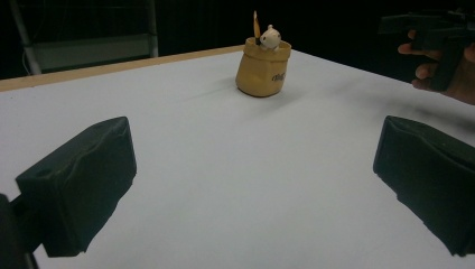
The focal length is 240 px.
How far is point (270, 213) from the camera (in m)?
0.204
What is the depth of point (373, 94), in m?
0.470
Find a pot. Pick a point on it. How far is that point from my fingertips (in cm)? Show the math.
Where the fingertips would meet: at (248, 124), depth ≈ 10.8 cm
Pot: at (263, 65), depth ≈ 37.0 cm
Forward = object depth - fingertip depth = 37.0 - 10.8 = 26.2 cm
Right of the fingertips ≈ 3.5 cm
Down from the fingertips ≈ -10.0 cm
Total distance = √(forward² + right² + down²) = √(26.2² + 3.5² + (-10.0)²) = 28.3 cm
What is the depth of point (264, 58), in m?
0.365
